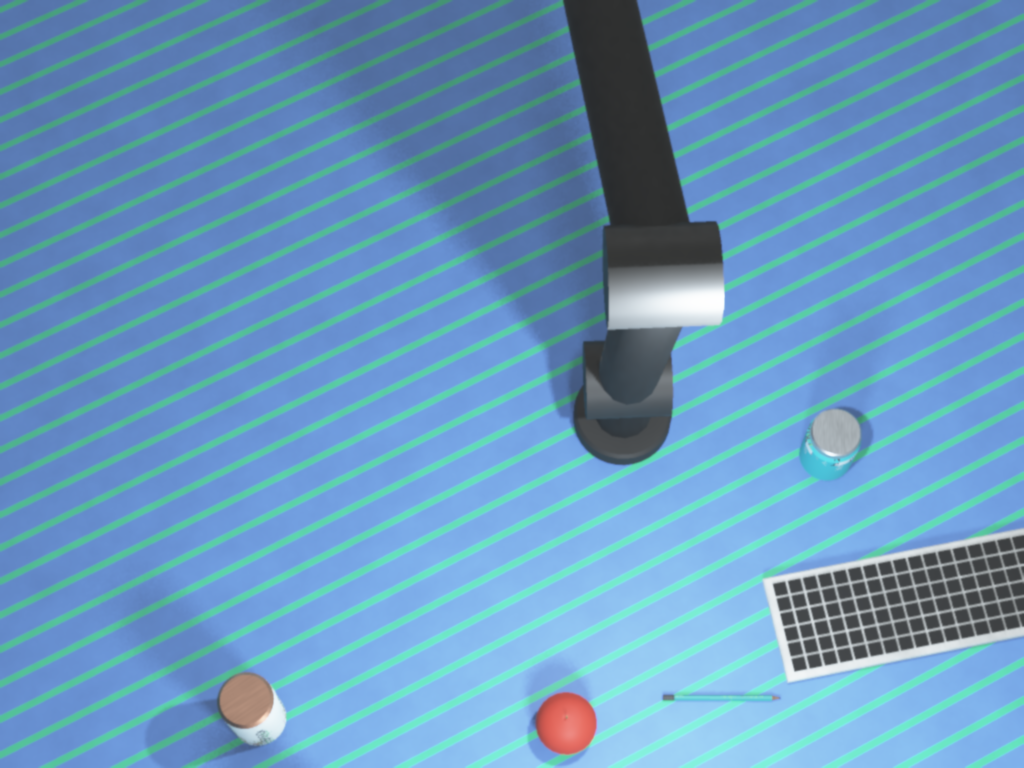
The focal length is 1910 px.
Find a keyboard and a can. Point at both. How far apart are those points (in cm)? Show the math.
Keyboard: at (898, 605), depth ≈ 233.7 cm
Can: at (251, 708), depth ≈ 219.4 cm
Offset in the image plane ≈ 77.8 cm
Depth offset = 233.7 − 219.4 = 14.3 cm
Total distance = √(offset in the image plane² + depth offset²) = √(77.8² + 14.3²) = 79.1 cm
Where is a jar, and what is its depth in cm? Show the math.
Location: (830, 444)
Opposite edges: (806, 432), (854, 456)
Span in the image = √((854 − 806)² + (456 − 432)²) = 54 px
True span ≈ 6.5 cm
Distance = focal length × true span / span in the image = 1910 × 6.5 / 54 = 229.9 cm
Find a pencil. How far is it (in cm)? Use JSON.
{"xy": [719, 697], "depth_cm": 230.8}
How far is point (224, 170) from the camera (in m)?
2.57
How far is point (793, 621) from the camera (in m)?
2.33
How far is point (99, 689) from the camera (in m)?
2.33
